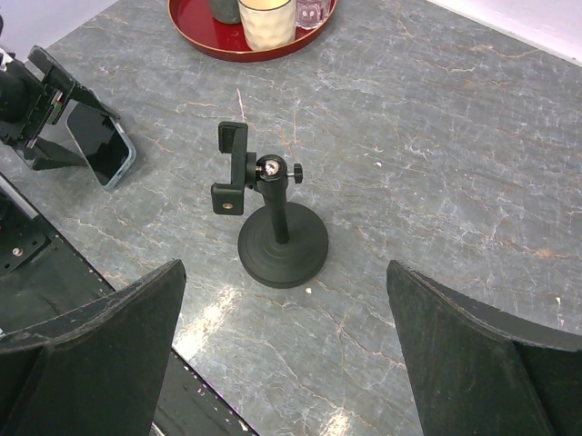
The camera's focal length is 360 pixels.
**What is the distance between the camera and point [270, 261]? (Unit: metres) Reply in plain English.**
The z-distance from the camera to point [270, 261] is 0.426 meters.

**Say the depth of point [536, 396]. (Unit: metres) Reply in plain English.**
From where the picture was taken, point [536, 396] is about 0.060 meters away.

**Tell which is farther away: point [456, 80] or point [531, 248]. Reply in plain English.**
Comparing how far point [456, 80] and point [531, 248] are from the camera, the farther is point [456, 80].

**What's the camera's distance to point [353, 421]? (Unit: metres) Reply in plain English.**
The camera sees point [353, 421] at a depth of 0.364 meters.

**Estimate the depth separation of point [536, 147] relative to point [374, 379]. (Unit: metres) Reply in plain English.**
From the camera, point [536, 147] is more distant than point [374, 379] by 0.115 meters.

